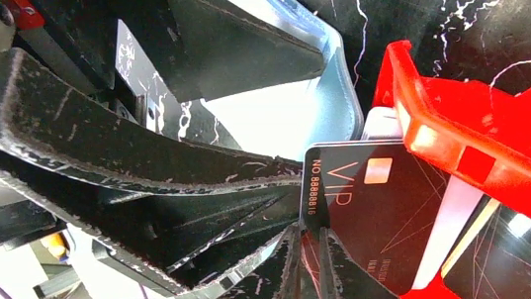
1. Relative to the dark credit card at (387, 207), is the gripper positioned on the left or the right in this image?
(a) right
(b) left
b
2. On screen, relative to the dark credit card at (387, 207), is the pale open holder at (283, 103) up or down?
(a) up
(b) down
a
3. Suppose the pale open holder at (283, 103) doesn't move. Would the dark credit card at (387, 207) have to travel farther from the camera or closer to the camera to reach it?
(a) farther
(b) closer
a
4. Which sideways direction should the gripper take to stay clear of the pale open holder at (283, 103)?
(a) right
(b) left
a
